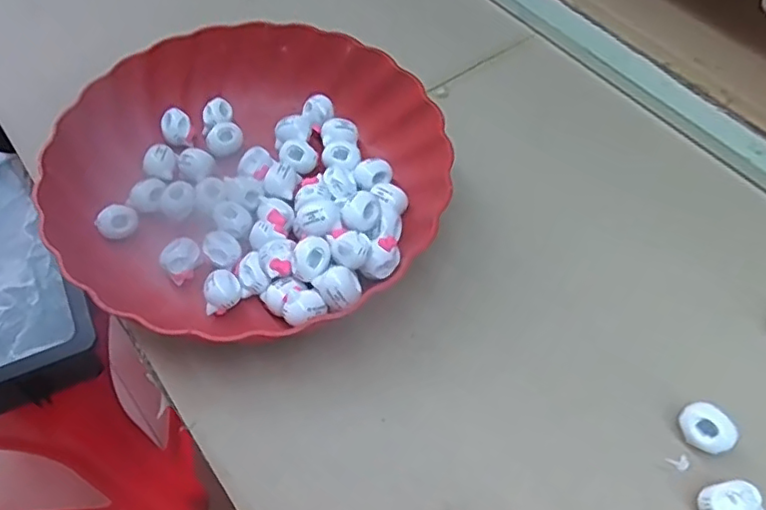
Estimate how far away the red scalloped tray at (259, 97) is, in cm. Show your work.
Opposite edges: (36, 187), (453, 187)
Physical size ≈ 26.4 cm
Size in pixels = 453 − 36 = 417 px
Focal length ≈ 610 px
Depth = focal length × physical size ÷ size in pixels = 610 × 26.4 ÷ 417 = 38.6 cm
